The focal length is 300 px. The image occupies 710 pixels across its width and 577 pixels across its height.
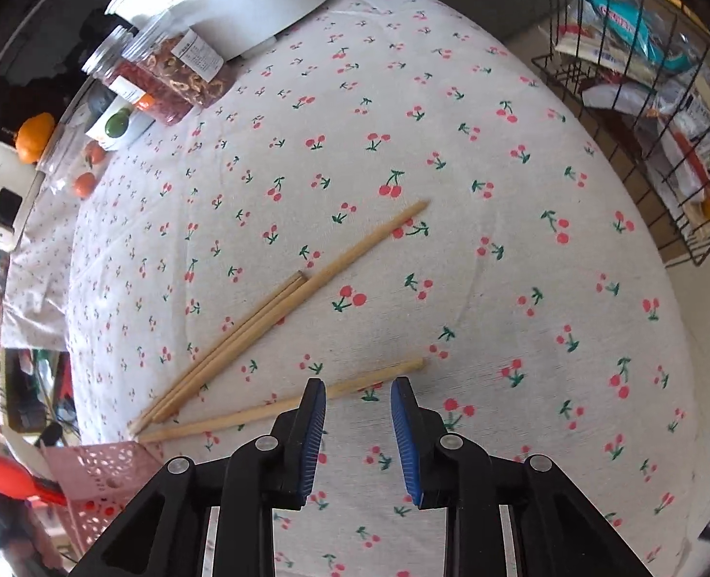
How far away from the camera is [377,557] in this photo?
10.6 centimetres

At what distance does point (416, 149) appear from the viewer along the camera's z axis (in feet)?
0.496

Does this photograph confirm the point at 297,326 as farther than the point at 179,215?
No

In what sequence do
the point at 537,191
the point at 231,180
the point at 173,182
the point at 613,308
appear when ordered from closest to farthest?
1. the point at 613,308
2. the point at 537,191
3. the point at 231,180
4. the point at 173,182

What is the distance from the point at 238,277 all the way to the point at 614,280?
20.5 centimetres

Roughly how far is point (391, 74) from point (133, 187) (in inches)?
11.42

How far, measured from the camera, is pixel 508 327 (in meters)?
0.117

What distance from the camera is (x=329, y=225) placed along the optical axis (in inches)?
6.27

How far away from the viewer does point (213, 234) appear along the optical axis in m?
0.191

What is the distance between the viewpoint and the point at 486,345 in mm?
119

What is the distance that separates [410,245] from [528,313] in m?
0.064

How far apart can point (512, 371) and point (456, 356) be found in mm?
26

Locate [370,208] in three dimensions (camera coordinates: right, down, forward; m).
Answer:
(0.008, -0.042, 0.153)

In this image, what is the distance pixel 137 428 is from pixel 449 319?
0.258 meters

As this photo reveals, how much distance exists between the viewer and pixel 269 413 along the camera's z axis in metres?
0.147

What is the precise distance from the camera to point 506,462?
0.064 metres

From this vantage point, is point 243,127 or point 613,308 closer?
point 613,308

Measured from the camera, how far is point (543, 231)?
118mm

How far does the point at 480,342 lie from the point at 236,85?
1.000 feet

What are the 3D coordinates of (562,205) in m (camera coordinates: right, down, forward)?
(0.101, -0.043, 0.116)

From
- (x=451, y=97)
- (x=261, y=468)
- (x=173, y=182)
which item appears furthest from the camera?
(x=173, y=182)

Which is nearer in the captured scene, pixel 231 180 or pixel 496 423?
pixel 496 423

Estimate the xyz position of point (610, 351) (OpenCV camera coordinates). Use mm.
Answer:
(114, 25, 94)
